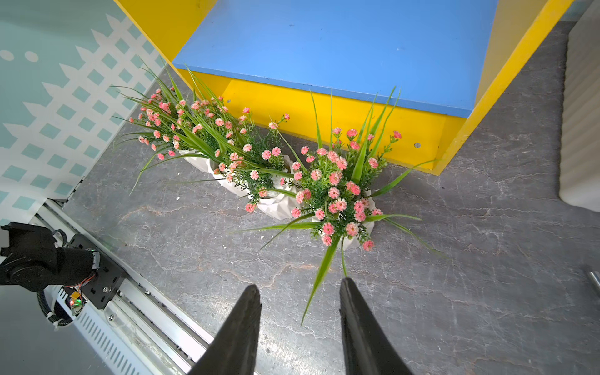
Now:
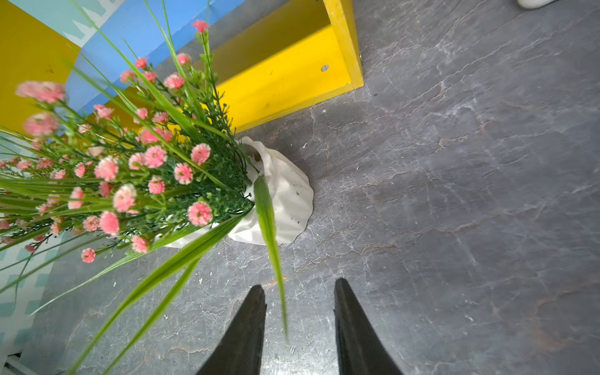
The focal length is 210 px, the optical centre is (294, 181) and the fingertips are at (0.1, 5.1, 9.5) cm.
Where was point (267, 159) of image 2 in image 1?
[370, 201]
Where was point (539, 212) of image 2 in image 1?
[502, 316]
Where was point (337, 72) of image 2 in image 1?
[425, 154]
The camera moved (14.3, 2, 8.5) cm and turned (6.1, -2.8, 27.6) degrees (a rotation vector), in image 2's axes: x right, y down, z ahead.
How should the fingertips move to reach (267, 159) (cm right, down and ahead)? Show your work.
In image 1: (370, 201)
Lens distortion: small
Corrected for the turn = (370, 201) rotated by (-6.1, 2.8, -27.6) degrees = (388, 182)
Parallax in x = 388 - 267 = 121 px
Pixels from centre = 388 - 294 = 94 px
Depth = (focal length × move right - pixels from centre × move ahead) / parallax = (210 × 14.3 - 94 × 8.5) / 121 = (3003 - 799) / 121 = 2204 / 121 = 18.2 cm
Right of the camera = (x - centre x) × depth / focal length = (267 - 294) × 18.2 / 210 = -2.3 cm
Down from the camera = (y - centre y) × depth / focal length = (159 - 181) × 18.2 / 210 = -1.9 cm
Offset = (right, down, depth) - fingertips = (-2.3, -1.9, 18.2) - (0.1, 5.1, 9.5) = (-2.4, -7.0, 8.7) cm
Between the fingers? no
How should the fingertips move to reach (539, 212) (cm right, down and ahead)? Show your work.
In image 1: (502, 316)
Lens distortion: small, but non-square pixels can throw off triangulation
Depth by eye ≈ 14.7 cm
Right of the camera ≈ 17.1 cm
Down from the camera ≈ 2.0 cm
Offset = (right, down, depth) - fingertips = (17.1, 2.0, 14.7) - (0.1, 5.1, 9.5) = (17.0, -3.1, 5.2) cm
Between the fingers? no
